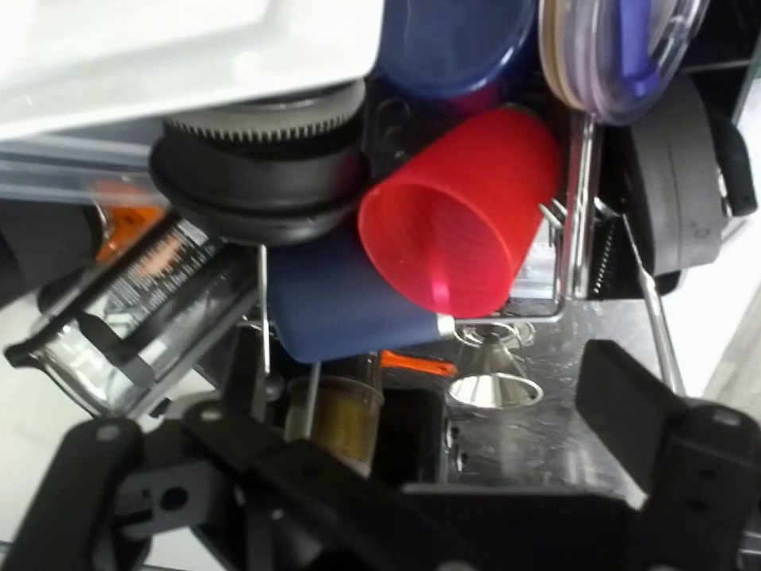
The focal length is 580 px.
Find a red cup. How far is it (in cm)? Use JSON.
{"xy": [449, 215], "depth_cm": 28.6}
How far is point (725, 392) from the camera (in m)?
0.792
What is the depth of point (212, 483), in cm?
11.3
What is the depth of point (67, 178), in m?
0.400
